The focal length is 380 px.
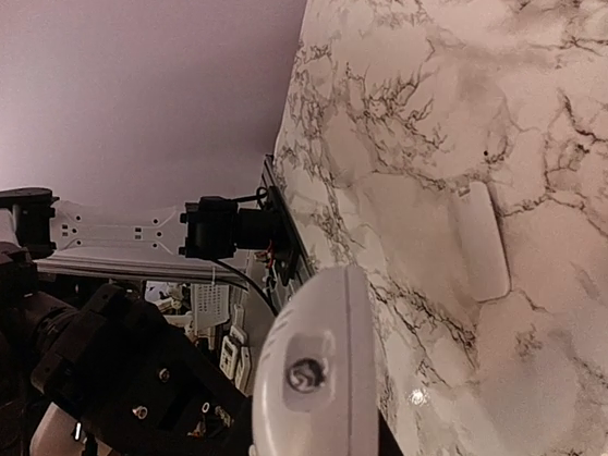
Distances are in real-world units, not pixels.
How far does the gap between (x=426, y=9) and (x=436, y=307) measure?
8.20 inches

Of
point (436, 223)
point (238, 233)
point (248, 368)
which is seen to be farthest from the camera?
point (248, 368)

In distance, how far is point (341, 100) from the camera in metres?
0.382

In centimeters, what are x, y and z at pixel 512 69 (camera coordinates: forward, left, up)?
(16.1, -10.8, 8.1)

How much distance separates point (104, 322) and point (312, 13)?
0.526 meters

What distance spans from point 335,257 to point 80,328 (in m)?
0.267

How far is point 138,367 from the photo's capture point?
0.492 feet

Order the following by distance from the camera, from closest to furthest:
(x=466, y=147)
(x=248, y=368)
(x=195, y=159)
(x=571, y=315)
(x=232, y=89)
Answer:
(x=571, y=315), (x=466, y=147), (x=232, y=89), (x=195, y=159), (x=248, y=368)

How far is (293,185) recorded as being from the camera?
0.535 metres

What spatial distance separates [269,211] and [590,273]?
0.475 metres

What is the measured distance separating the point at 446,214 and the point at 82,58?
656 millimetres

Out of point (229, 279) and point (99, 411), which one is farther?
point (229, 279)

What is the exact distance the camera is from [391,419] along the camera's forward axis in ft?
0.810

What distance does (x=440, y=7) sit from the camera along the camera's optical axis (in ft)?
0.708

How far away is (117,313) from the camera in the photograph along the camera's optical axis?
15.6cm

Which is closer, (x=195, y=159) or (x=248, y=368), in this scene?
(x=195, y=159)

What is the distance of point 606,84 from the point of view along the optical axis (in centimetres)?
11.0

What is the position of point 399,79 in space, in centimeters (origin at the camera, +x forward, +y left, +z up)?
(27.1, -7.5, 11.5)

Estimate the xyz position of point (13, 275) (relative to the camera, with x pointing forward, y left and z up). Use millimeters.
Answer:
(205, 201, -35)

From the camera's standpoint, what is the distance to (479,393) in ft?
0.562

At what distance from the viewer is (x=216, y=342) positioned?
4.577 ft

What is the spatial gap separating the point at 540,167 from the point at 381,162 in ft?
0.516
